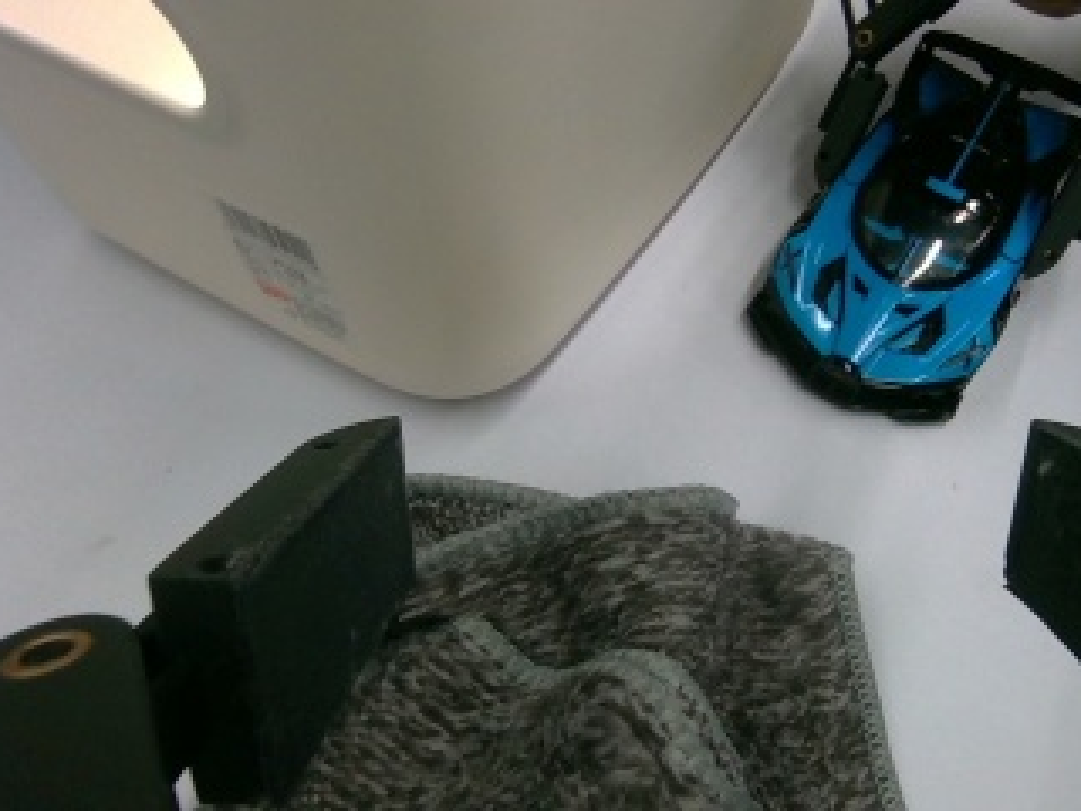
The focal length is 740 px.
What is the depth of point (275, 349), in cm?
21.2
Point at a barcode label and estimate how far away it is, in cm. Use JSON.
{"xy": [278, 258], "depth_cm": 16.1}
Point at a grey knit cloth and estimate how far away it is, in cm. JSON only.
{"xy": [623, 664], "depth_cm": 12.8}
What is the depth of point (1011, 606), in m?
0.18
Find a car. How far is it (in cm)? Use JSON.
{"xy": [886, 295], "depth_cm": 21.1}
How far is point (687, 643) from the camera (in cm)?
13.4
